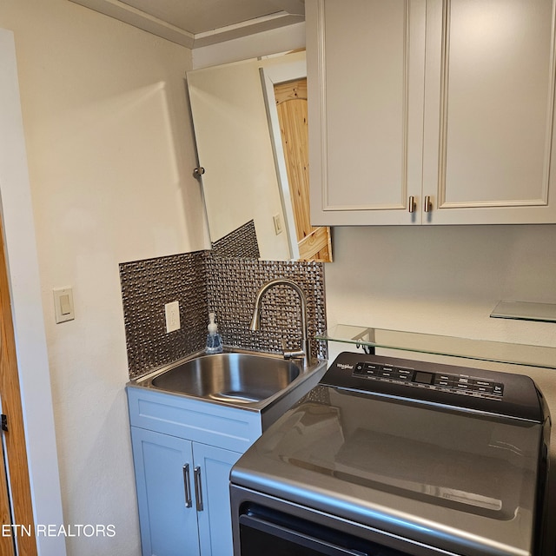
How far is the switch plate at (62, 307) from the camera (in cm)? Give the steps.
Endpoints: (62, 288), (65, 322)
Actual size ≈ 11.3 cm
Size in pixels = sqrt((65 - 62)^2 + (322 - 288)^2) = 34 px
Focal length ≈ 500 px
Distance from the camera = focal length * actual size / size in pixels = 500 * 11.3 / 34 = 166.2 cm
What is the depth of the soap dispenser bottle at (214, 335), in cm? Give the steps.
Endpoints: (214, 312), (214, 353)
Actual size ≈ 18.5 cm
Size in pixels = 353 - 312 = 41 px
Distance from the camera = focal length * actual size / size in pixels = 500 * 18.5 / 41 = 225.6 cm
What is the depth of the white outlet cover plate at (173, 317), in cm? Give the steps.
Endpoints: (171, 301), (173, 331)
Actual size ≈ 12.7 cm
Size in pixels = sqrt((173 - 171)^2 + (331 - 301)^2) = 30 px
Distance from the camera = focal length * actual size / size in pixels = 500 * 12.7 / 30 = 211.7 cm
